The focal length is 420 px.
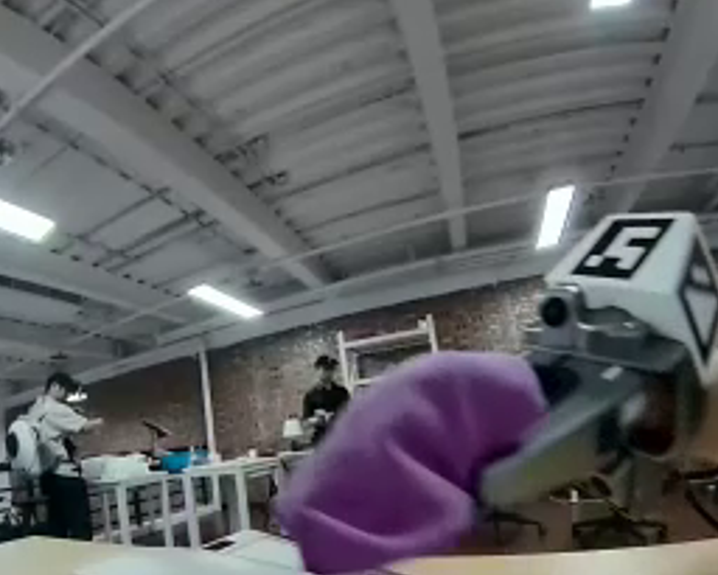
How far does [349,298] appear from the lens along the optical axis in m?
5.091

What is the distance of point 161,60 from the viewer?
6.713 feet

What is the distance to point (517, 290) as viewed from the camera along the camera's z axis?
16.078 feet

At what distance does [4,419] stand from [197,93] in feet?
15.710

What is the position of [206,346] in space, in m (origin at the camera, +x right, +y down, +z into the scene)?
(-1.850, 0.665, 5.053)

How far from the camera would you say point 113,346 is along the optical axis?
4.866 meters

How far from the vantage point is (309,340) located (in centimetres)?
501.3

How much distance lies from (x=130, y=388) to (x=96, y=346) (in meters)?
0.724

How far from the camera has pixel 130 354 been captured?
16.161 feet

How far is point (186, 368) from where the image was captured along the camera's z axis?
4969mm

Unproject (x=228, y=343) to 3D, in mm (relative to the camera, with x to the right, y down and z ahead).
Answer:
(-1562, 638, 5085)

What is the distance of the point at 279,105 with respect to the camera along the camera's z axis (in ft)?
8.515

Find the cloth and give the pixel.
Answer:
(399, 464)
